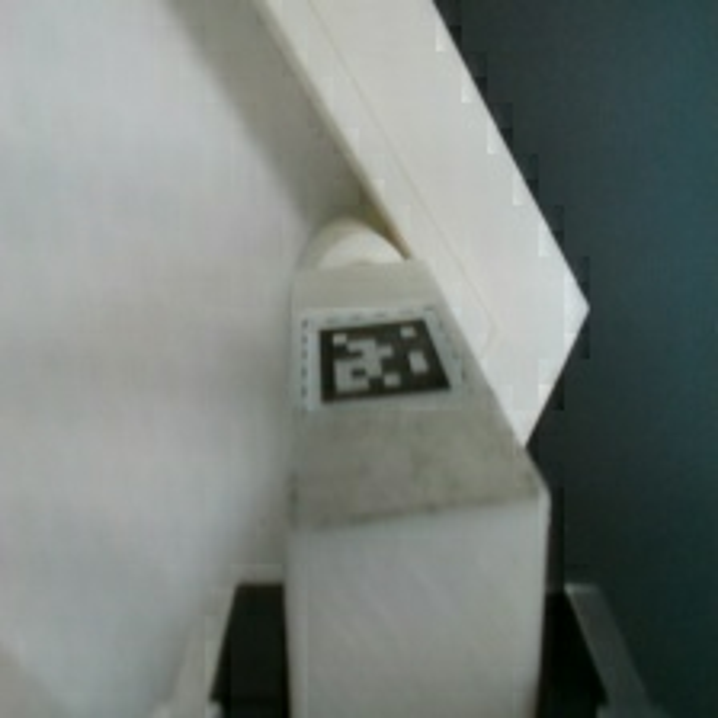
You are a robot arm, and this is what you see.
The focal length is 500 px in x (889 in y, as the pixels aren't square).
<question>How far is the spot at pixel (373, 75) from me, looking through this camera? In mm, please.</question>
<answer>roughly 121 mm</answer>
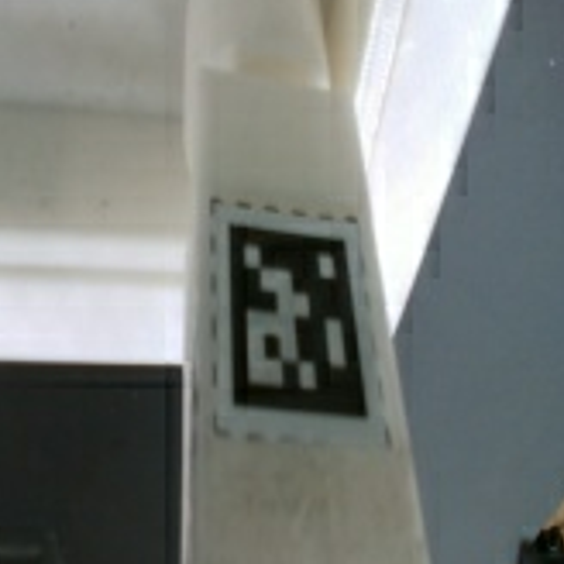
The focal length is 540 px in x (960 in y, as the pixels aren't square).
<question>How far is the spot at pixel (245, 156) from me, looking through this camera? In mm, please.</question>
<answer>roughly 98 mm</answer>
